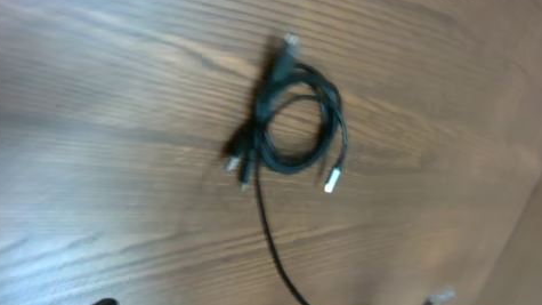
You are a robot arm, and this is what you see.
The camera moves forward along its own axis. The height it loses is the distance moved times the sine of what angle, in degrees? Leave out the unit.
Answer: 50
